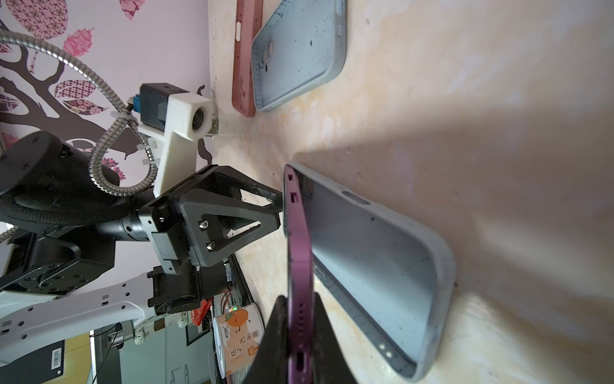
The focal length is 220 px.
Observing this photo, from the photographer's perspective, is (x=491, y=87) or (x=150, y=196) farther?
(x=150, y=196)

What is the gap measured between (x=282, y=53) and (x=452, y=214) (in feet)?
0.620

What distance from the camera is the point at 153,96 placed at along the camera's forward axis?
161 mm

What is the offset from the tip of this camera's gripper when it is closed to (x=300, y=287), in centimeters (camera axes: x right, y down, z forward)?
(0.2, -2.1, -2.9)

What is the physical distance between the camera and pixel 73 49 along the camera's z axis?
480mm

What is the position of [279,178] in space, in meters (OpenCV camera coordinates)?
(-0.020, -0.005, 0.238)

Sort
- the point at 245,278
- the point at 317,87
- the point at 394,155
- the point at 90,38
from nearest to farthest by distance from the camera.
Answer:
the point at 394,155, the point at 317,87, the point at 245,278, the point at 90,38

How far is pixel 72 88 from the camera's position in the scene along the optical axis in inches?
19.63

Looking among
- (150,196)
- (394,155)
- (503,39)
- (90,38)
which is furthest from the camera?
(90,38)

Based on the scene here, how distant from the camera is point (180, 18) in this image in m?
0.552

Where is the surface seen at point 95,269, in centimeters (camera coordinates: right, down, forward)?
(-21.1, 8.5, 22.4)

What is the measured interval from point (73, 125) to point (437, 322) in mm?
760

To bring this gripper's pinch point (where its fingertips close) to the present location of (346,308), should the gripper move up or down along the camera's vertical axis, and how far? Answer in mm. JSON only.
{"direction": "down", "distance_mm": 29}

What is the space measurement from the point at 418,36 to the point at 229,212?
0.530 feet

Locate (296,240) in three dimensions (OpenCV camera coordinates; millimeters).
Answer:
(0, 18, 73)

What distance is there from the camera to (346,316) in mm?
158

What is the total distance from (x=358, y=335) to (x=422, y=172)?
114 millimetres

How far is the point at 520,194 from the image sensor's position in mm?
72

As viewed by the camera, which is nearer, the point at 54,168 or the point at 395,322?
the point at 395,322

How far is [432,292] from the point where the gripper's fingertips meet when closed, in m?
0.062

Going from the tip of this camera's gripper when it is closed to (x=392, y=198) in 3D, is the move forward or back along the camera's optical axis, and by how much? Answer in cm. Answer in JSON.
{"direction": "forward", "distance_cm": 2.1}

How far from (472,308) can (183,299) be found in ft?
1.438

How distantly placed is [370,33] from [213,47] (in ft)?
1.624

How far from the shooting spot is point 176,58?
0.574m

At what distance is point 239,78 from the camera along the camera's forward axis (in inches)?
13.00

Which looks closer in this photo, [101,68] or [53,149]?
[53,149]

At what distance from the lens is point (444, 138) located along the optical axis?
0.297ft
